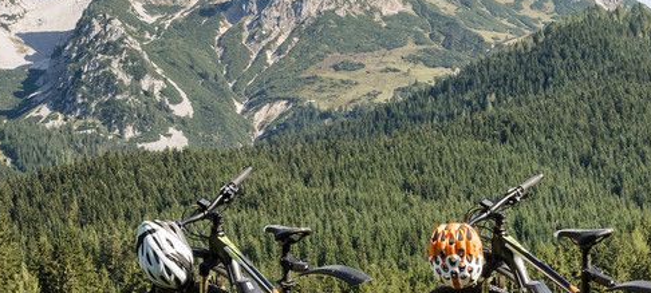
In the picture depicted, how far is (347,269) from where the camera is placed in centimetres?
694

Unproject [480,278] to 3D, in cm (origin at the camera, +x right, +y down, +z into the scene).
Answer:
(139, 120, 828)

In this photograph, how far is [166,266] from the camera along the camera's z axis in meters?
7.48

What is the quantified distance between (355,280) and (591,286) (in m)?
2.28

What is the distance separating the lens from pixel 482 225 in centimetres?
874

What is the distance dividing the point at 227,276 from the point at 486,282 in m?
2.40

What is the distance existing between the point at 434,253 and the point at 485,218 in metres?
0.62

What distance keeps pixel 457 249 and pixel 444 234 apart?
0.17 meters

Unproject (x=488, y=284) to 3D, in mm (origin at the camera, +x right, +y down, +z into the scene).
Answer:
(1460, 1254, 8291)

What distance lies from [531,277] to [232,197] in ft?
9.09

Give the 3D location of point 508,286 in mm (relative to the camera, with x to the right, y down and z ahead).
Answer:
(1709, 1331, 8649)

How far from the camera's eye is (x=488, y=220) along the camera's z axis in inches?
337

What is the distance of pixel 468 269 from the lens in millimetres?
7998

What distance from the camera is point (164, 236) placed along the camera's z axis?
7565 millimetres

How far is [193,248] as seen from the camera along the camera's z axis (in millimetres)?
7719

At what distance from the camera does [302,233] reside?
685cm

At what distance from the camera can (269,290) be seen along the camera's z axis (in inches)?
275
